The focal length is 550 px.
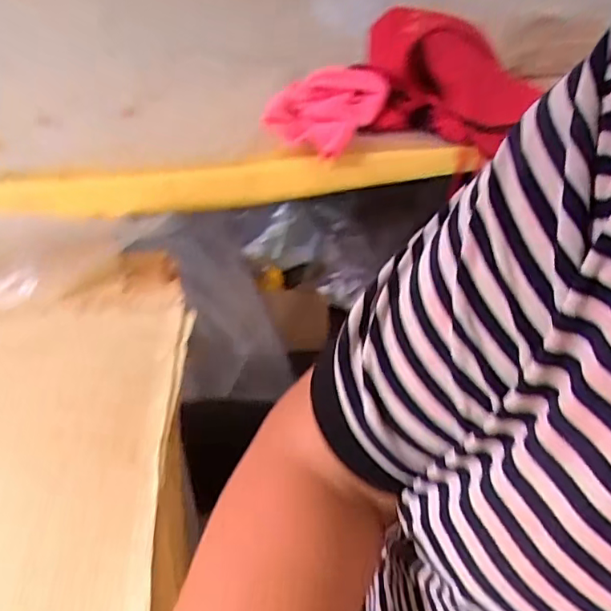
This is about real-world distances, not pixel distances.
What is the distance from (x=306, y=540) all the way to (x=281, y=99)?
703 millimetres

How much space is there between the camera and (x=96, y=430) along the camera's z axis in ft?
1.534

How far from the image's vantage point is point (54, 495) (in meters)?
0.415

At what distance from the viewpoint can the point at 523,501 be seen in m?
0.221

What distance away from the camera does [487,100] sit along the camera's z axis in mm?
873

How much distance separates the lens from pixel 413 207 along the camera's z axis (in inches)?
44.52

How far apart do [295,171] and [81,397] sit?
45.2cm

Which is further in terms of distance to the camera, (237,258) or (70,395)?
(237,258)

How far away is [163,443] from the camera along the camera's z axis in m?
0.457

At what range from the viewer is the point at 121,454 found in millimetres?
449

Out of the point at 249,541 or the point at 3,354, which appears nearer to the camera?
the point at 249,541

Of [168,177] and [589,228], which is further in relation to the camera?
[168,177]

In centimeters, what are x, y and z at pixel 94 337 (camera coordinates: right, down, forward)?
(-21.1, 3.2, 54.9)

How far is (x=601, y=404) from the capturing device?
0.649 feet

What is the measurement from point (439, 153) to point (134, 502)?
0.662 meters

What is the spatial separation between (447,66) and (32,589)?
769 mm

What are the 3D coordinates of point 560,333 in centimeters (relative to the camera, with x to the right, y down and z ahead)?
(9.6, 1.1, 20.7)

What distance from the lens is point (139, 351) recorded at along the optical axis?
530mm

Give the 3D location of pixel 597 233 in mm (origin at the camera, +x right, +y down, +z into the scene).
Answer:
(109, -27, 204)

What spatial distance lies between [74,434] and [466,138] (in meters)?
0.699

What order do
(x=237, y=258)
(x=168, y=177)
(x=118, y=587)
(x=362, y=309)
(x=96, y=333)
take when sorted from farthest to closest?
(x=237, y=258) > (x=168, y=177) > (x=96, y=333) > (x=118, y=587) > (x=362, y=309)

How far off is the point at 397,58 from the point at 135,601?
0.802 meters

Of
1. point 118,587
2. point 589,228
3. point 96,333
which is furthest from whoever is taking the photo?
point 96,333
